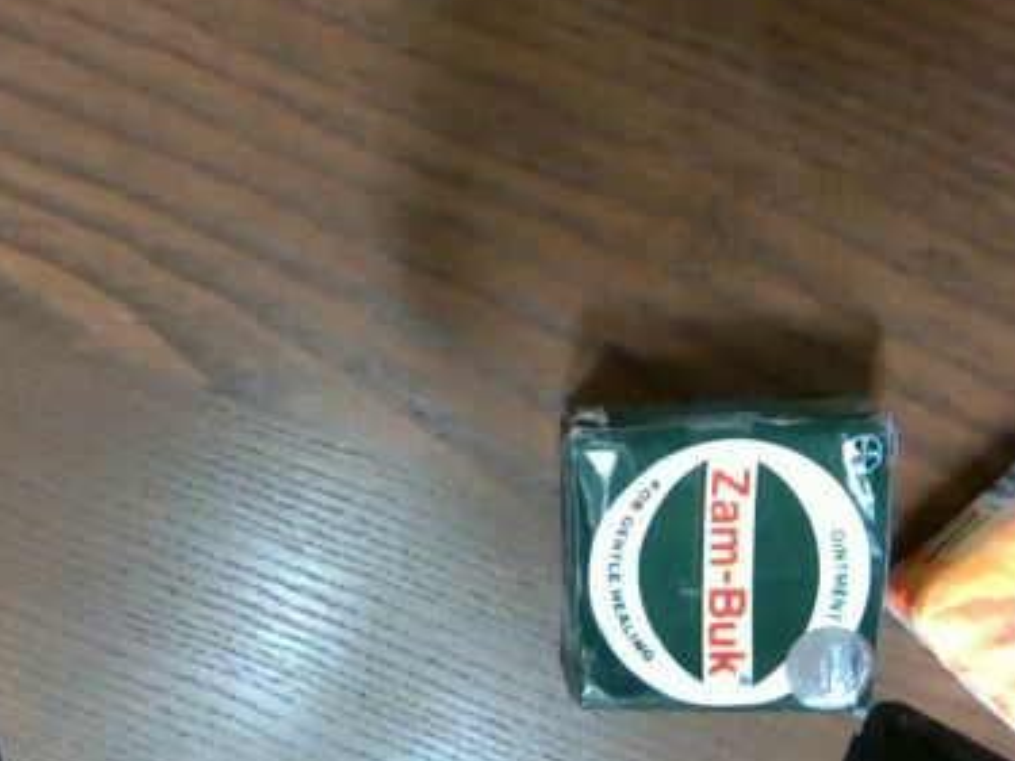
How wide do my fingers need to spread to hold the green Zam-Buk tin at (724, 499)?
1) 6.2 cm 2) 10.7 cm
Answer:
1
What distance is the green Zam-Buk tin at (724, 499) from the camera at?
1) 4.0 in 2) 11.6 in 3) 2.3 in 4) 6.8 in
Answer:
4
